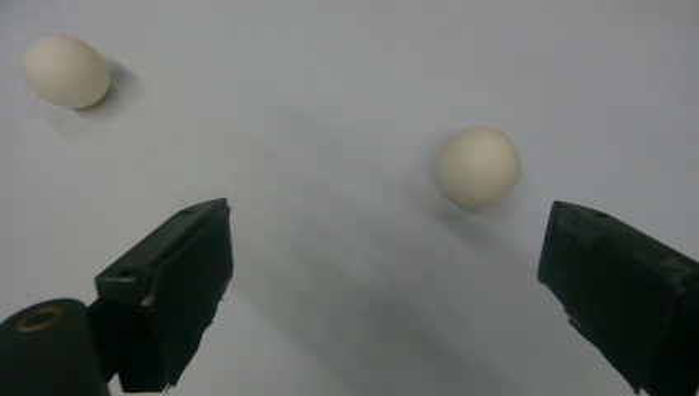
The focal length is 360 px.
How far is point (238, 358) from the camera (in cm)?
16.4
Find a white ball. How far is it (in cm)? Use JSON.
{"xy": [66, 70], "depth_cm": 19.3}
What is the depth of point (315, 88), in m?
0.227
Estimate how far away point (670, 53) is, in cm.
23.5
